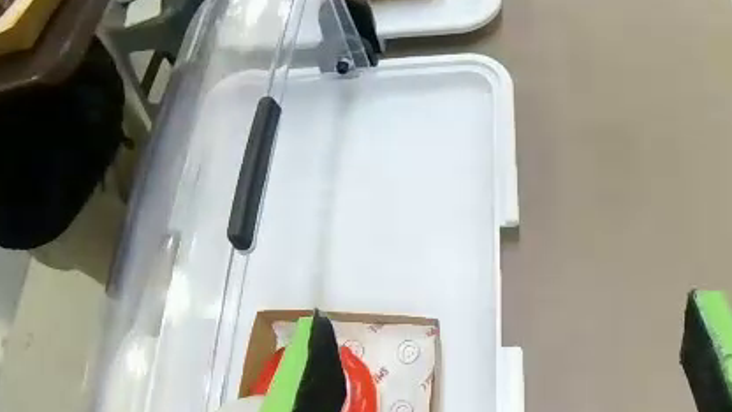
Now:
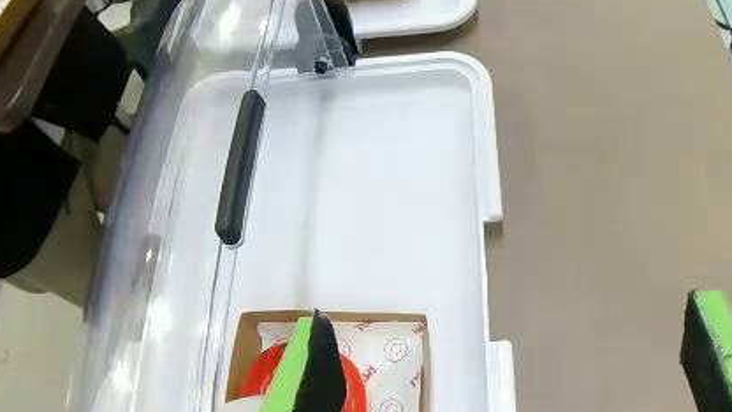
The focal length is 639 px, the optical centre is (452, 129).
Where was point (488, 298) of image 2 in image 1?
[502, 302]
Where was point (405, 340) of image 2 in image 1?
[418, 343]
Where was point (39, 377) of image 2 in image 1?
[63, 361]
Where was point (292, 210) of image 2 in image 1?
[312, 209]
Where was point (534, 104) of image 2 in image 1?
[555, 108]
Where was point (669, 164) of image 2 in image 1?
[688, 172]
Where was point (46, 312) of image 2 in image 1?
[72, 297]
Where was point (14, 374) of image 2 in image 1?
[39, 357]
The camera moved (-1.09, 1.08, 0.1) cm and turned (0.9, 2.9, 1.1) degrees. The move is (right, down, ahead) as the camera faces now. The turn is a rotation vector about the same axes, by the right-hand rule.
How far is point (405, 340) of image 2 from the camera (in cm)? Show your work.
Match in image 1: (418, 343)
Lens distortion: too large to triangulate
Depth ~ 45.4 cm
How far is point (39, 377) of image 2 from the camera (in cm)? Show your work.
Match in image 1: (63, 361)
Lens distortion: too large to triangulate
Depth ~ 133.9 cm
